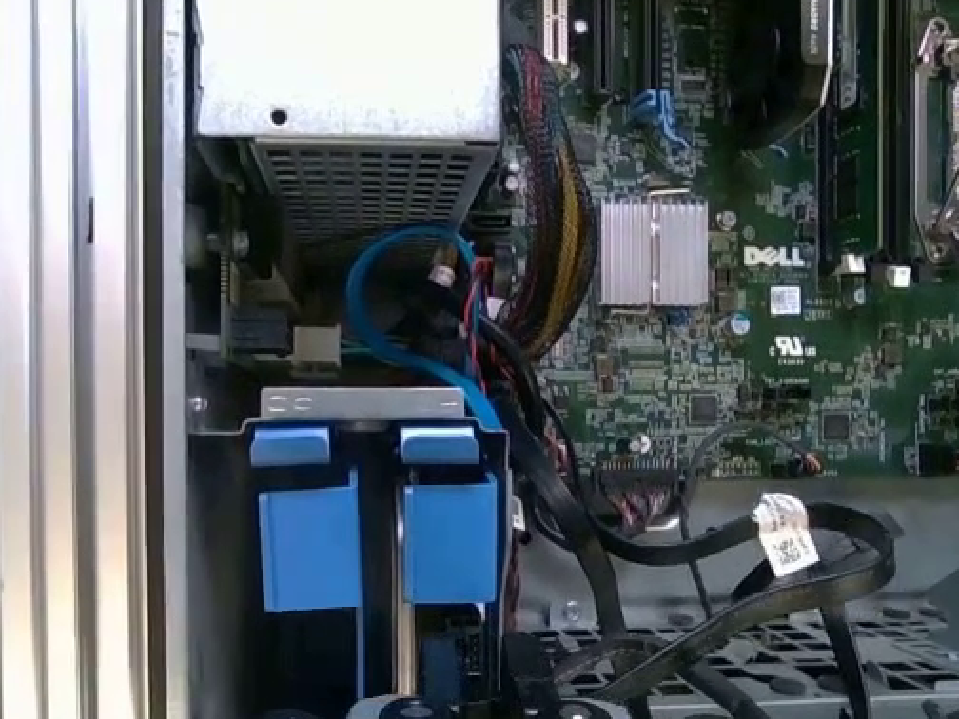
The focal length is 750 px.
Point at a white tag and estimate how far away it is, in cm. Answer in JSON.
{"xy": [781, 514], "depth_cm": 19.9}
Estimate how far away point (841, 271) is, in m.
0.30
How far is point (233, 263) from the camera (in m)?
0.18
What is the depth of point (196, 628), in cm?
16.5
